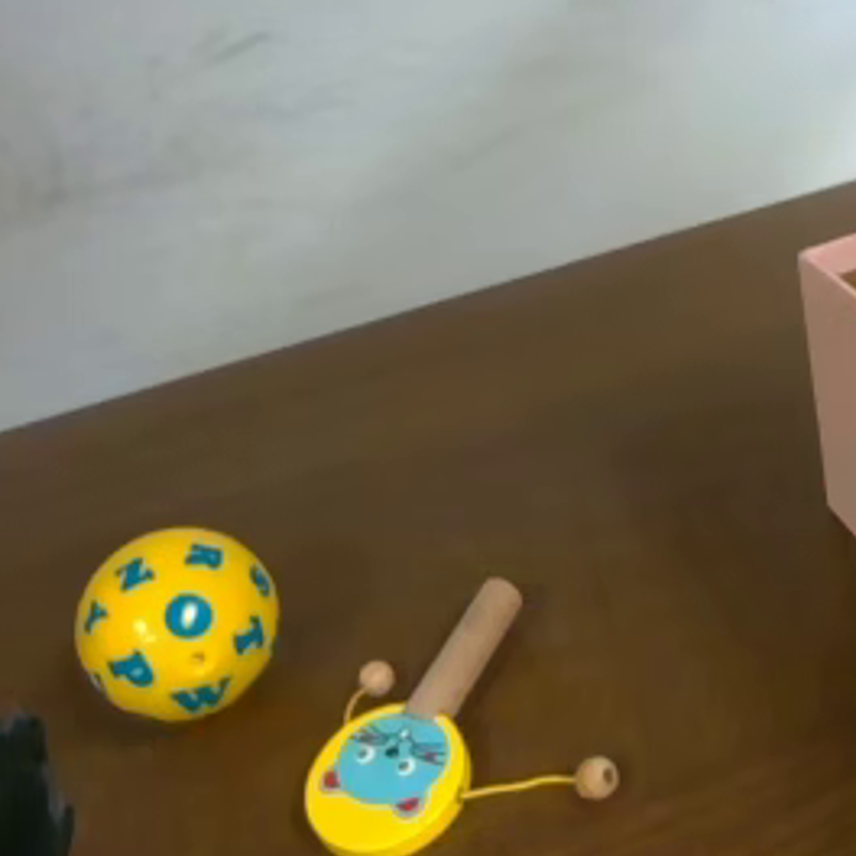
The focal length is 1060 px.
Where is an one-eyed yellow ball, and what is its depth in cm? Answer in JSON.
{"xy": [183, 598], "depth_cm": 33.1}
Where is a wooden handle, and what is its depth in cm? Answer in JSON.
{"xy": [491, 614], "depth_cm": 35.6}
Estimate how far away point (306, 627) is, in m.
0.395
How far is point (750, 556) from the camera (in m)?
0.374
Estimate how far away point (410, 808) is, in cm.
29.9
